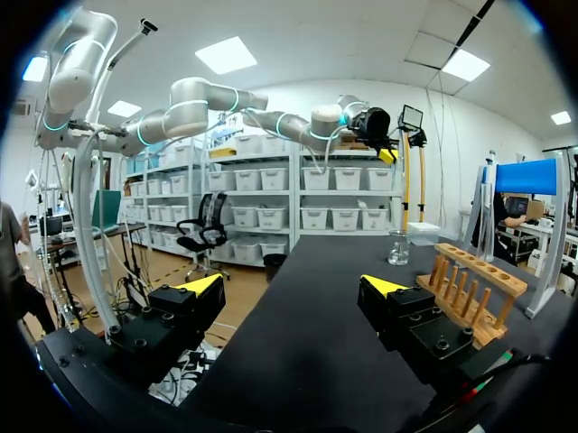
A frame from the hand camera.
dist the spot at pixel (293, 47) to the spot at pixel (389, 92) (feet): 4.9
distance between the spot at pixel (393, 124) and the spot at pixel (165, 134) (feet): 8.6
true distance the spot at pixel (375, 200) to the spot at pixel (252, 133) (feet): 6.3
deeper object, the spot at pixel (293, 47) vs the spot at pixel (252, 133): spot at pixel (252, 133)
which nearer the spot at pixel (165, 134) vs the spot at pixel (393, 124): spot at pixel (165, 134)
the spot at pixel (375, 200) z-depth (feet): 7.2
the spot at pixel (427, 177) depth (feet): 6.9
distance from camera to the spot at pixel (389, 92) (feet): 6.9
